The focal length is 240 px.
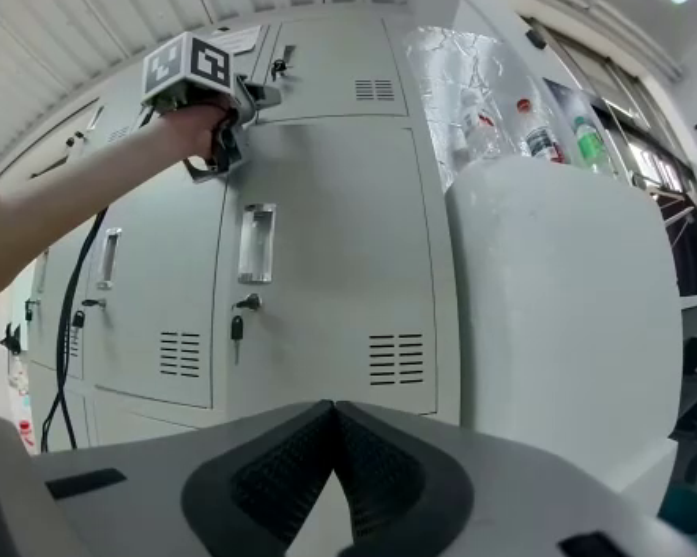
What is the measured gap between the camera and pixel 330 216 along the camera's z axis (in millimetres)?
301

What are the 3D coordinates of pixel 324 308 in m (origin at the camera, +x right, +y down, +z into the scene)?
(-0.029, 0.035, 0.276)

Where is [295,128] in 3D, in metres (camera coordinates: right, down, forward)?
(-0.082, -0.239, 0.338)

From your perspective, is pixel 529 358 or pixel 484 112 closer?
pixel 529 358

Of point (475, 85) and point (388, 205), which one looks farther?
point (475, 85)

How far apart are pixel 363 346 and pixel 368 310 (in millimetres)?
43

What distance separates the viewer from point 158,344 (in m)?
0.27

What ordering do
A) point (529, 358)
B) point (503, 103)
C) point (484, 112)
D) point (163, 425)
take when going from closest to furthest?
point (529, 358), point (163, 425), point (484, 112), point (503, 103)

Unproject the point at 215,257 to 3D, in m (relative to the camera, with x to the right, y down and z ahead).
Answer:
(-0.181, -0.028, 0.296)

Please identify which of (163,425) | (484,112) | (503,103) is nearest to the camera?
(163,425)

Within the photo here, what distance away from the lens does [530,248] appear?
241 millimetres

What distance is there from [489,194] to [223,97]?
0.34 metres

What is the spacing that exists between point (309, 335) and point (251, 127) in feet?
1.15

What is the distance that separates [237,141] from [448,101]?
45.8 centimetres

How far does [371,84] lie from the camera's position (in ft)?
1.21

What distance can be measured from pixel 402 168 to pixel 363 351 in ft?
0.84

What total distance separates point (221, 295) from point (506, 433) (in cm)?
38.4

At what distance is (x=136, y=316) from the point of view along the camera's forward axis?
0.28 metres

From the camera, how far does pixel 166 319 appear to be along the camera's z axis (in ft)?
0.91

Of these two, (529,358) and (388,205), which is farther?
(388,205)

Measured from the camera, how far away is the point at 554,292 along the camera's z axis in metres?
0.23

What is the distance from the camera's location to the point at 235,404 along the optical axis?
0.826ft

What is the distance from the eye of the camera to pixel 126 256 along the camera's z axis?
0.29 metres
